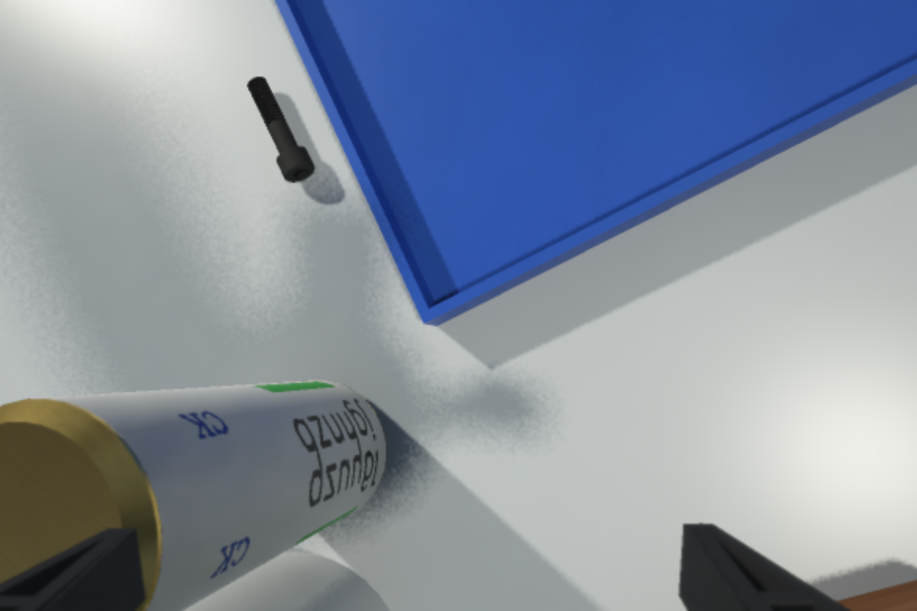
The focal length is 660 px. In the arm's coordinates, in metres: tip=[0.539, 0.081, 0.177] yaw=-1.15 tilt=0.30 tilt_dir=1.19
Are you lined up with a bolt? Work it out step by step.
Bolt: pixel (280, 133)
Spot straight below the gripper: (530, 443)
Gap right in the image: about -0.091 m
Gap up in the image: about 0.115 m
Image right, in the arm's axes = (cos(yaw), sin(yaw)) = (cos(-1.15), sin(-1.15)) = (0.408, -0.913)
Image up, in the arm's axes = (-sin(yaw), cos(yaw)) = (0.913, 0.408)
Move = gap right * image right + gap up * image up = -0.091 * (0.408, -0.913) + 0.115 * (0.913, 0.408) = (0.068, 0.130) m
Target = tip + move = (0.539, 0.081) + (0.068, 0.130) = (0.607, 0.211) m
Distance to move = sqrt(0.068^2 + 0.130^2) = 0.147 m
Lined up (within 0.02 m)? 0.147 >= 0.02, so no
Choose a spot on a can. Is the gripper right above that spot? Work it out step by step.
Can: pixel (167, 482)
Spot straight below the gripper: (530, 443)
Gap right in the image: about -0.055 m
Gap up in the image: about 0.007 m (measured parallel to the ground, though from here the point appears below the landing spot)
Image right, in the arm's axes = (cos(yaw), sin(yaw)) = (cos(-1.15), sin(-1.15)) = (0.408, -0.913)
Image up, in the arm's axes = (-sin(yaw), cos(yaw)) = (0.913, 0.408)
Move = gap right * image right + gap up * image up = -0.055 * (0.408, -0.913) + 0.007 * (0.913, 0.408) = (-0.016, 0.053) m
Target = tip + move = (0.539, 0.081) + (-0.016, 0.053) = (0.523, 0.134) m
Distance to move = sqrt((-0.016)^2 + 0.053^2) = 0.055 m
Lined up (within 0.02 m)? 0.055 >= 0.02, so no
